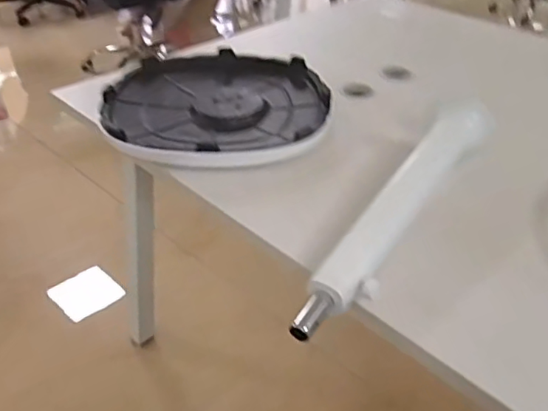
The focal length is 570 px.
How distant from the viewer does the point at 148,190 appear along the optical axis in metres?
1.35

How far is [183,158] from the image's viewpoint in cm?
83.9

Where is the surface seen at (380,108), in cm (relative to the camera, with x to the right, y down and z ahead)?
(20.3, -18.4, 107.5)

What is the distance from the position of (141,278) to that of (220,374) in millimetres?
333

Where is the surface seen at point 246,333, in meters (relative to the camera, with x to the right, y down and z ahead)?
(-0.076, 0.350, 1.545)

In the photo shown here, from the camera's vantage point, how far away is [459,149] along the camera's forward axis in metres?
0.79

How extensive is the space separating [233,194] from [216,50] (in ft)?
1.64

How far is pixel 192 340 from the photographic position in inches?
61.13

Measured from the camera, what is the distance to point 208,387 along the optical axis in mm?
1496

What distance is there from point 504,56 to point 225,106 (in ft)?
2.35

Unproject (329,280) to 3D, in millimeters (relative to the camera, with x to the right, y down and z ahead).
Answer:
(61, 83, 624)

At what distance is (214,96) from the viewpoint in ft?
3.48

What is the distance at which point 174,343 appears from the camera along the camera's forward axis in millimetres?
1559

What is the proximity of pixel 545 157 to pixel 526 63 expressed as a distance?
41.6 cm

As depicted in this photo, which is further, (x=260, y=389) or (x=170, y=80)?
(x=260, y=389)

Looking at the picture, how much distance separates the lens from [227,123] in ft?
3.23

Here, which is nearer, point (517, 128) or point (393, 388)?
point (517, 128)

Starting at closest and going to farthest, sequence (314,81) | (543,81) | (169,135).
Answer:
(169,135) → (314,81) → (543,81)

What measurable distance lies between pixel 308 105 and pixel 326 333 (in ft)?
2.40

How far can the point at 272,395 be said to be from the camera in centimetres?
150.0

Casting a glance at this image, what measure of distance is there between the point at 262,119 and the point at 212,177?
0.731ft

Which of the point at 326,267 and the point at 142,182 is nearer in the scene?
the point at 326,267

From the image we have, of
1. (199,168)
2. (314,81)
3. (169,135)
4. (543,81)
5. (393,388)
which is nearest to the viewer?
(199,168)
